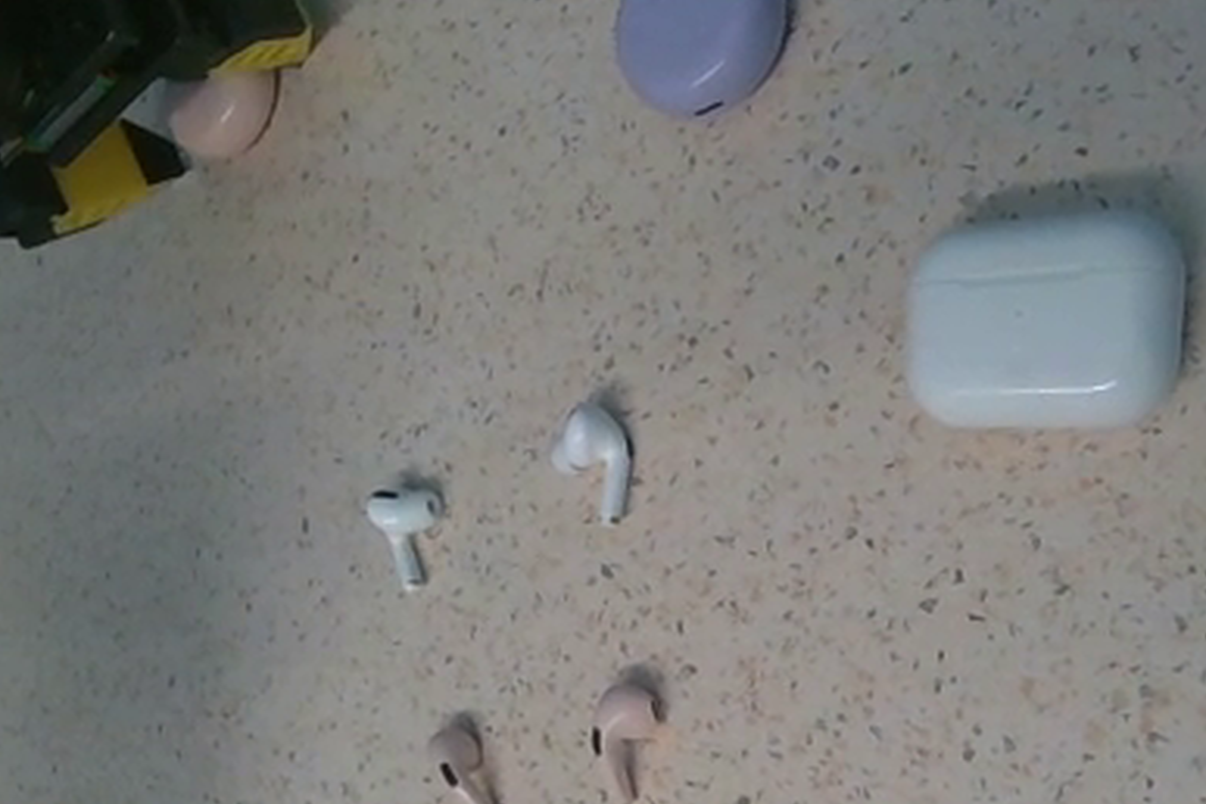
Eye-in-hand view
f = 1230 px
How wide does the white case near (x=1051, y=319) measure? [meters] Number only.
0.058
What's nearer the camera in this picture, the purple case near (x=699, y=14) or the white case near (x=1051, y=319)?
white case
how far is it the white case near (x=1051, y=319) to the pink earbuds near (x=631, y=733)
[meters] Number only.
0.152
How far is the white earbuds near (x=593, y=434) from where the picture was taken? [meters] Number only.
0.329
